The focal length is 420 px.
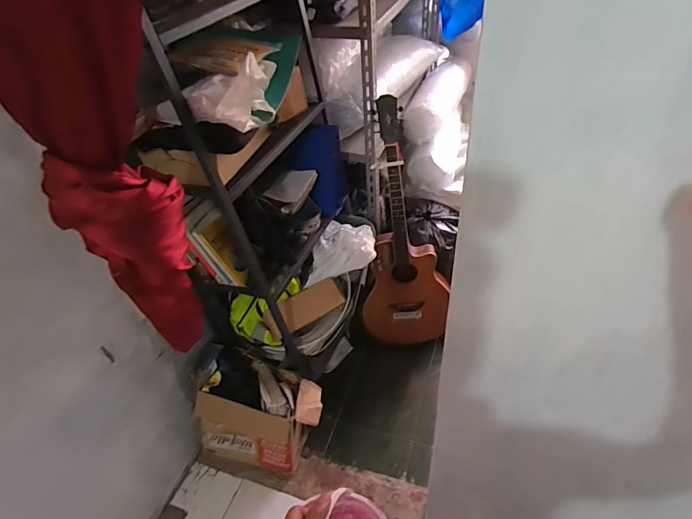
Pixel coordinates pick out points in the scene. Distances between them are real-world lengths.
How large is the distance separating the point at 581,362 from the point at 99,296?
989 mm

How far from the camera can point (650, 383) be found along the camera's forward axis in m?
0.488

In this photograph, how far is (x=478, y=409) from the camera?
676 millimetres

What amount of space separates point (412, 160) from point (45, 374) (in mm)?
1557

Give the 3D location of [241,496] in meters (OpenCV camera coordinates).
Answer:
(-0.356, 0.819, 1.480)

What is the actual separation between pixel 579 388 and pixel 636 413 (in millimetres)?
86

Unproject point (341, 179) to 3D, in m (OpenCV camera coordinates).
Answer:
(-0.011, -0.287, 1.507)

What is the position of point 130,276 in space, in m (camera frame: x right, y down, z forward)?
(-0.327, 0.026, 0.669)

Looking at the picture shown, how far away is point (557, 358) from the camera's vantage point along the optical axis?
0.522 meters

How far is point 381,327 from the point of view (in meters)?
1.750

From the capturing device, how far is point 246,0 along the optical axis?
1111mm

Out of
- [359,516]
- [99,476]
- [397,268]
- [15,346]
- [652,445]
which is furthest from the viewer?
[397,268]

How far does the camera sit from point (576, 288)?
44.1cm

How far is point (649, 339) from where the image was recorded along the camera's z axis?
17.48 inches

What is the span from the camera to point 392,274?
1.704 metres

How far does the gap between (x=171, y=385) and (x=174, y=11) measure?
106.0 cm

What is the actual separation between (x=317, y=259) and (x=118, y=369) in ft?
2.341

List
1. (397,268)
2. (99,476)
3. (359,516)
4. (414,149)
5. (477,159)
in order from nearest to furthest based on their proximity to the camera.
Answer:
1. (477,159)
2. (359,516)
3. (99,476)
4. (397,268)
5. (414,149)

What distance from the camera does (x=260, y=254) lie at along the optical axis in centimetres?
122.3

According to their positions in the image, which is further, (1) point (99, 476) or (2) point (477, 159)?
(1) point (99, 476)

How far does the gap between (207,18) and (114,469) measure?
4.217ft

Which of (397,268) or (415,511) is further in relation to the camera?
(397,268)

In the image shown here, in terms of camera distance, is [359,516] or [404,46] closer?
[359,516]
